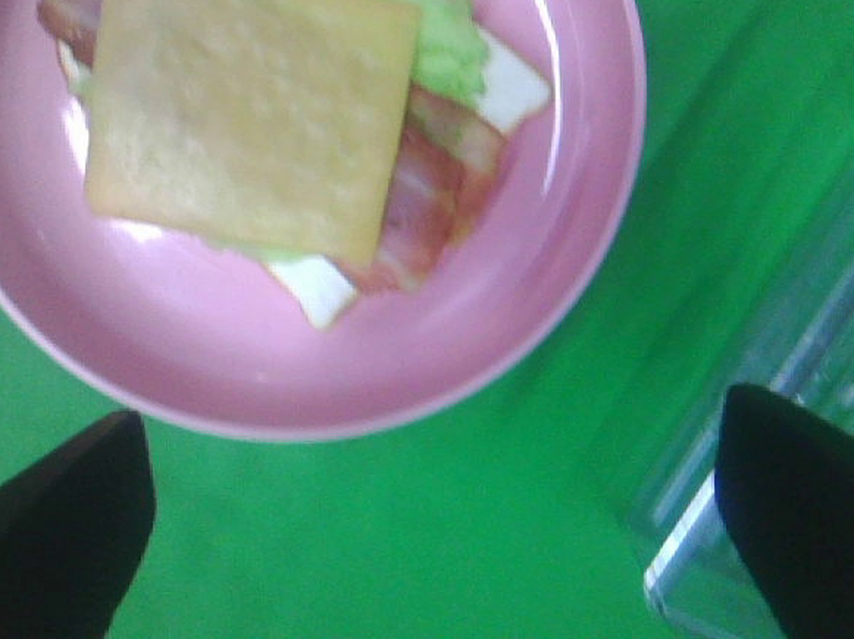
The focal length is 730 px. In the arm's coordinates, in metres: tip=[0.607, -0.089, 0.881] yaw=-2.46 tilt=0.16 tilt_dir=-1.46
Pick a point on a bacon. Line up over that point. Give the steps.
Bacon: at (444, 175)
Where the gripper would land: (383, 282)
Gap right in the image ≈ 0.019 m
Gap up in the image ≈ 0.031 m
Image right, in the arm's axes = (cos(yaw), sin(yaw)) = (cos(-2.46), sin(-2.46)) = (-0.777, -0.630)
Image up, in the arm's axes = (-sin(yaw), cos(yaw)) = (0.630, -0.777)
Move = gap right * image right + gap up * image up = 0.019 * (-0.777, -0.630) + 0.031 * (0.630, -0.777) = (0.005, -0.036) m
Target = tip + move = (0.607, -0.089) + (0.005, -0.036) = (0.612, -0.125) m
Distance to move = sqrt(0.005^2 + (-0.036)^2) = 0.036 m
Lined up already (within 0.02 m)? 0.036 >= 0.02, so no
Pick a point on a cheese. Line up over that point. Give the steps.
Cheese: at (249, 94)
Where the gripper would land: (383, 282)
Gap right in the image ≈ -0.039 m
Gap up in the image ≈ 0.055 m
Image right, in the arm's axes = (cos(yaw), sin(yaw)) = (cos(-2.46), sin(-2.46)) = (-0.777, -0.630)
Image up, in the arm's axes = (-sin(yaw), cos(yaw)) = (0.630, -0.777)
Move = gap right * image right + gap up * image up = -0.039 * (-0.777, -0.630) + 0.055 * (0.630, -0.777) = (0.065, -0.018) m
Target = tip + move = (0.607, -0.089) + (0.065, -0.018) = (0.672, -0.107) m
Distance to move = sqrt(0.065^2 + (-0.018)^2) = 0.067 m
Lined up already (within 0.02 m)? 0.067 >= 0.02, so no
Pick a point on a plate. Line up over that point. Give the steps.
Plate: at (171, 323)
Where the gripper would land: (383, 282)
Gap right in the image ≈ -0.068 m
Gap up in the image ≈ -0.019 m
Image right, in the arm's axes = (cos(yaw), sin(yaw)) = (cos(-2.46), sin(-2.46)) = (-0.777, -0.630)
Image up, in the arm's axes = (-sin(yaw), cos(yaw)) = (0.630, -0.777)
Move = gap right * image right + gap up * image up = -0.068 * (-0.777, -0.630) + (-0.019) * (0.630, -0.777) = (0.041, 0.058) m
Target = tip + move = (0.607, -0.089) + (0.041, 0.058) = (0.648, -0.031) m
Distance to move = sqrt(0.041^2 + 0.058^2) = 0.071 m
Lined up already (within 0.02 m)? 0.071 >= 0.02, so no
